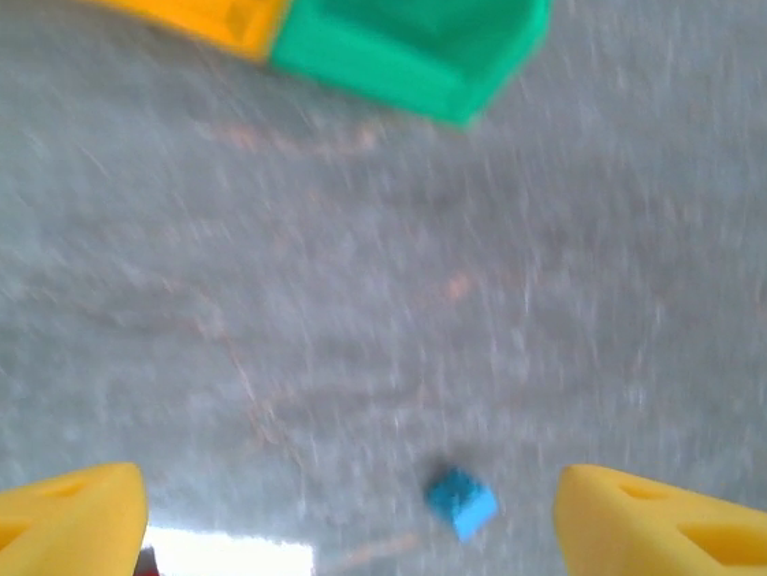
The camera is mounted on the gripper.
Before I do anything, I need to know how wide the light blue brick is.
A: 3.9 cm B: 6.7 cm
A

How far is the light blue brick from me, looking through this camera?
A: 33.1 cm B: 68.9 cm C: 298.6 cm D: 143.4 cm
A

